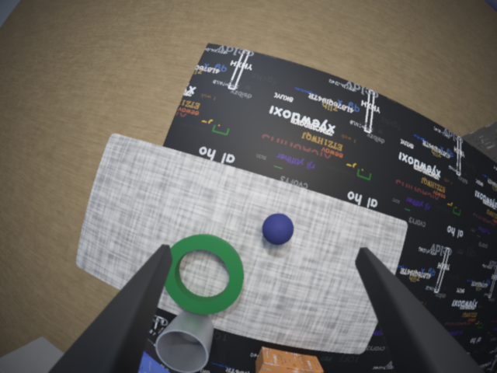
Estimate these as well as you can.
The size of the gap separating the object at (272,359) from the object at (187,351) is 77 mm.
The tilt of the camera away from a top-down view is 7 deg.
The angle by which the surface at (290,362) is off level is 90 deg.
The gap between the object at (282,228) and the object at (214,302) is 44 mm.
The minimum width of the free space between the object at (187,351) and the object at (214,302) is 4 mm.
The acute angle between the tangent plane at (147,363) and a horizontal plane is 0 deg.
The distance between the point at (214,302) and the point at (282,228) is 139 mm.
